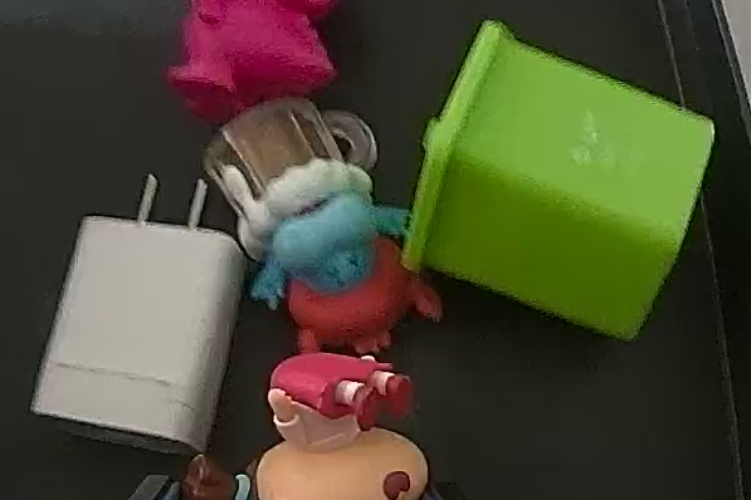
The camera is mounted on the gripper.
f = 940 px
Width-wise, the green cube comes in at 50 mm.
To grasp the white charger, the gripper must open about 38 mm.
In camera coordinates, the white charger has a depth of 190 mm.
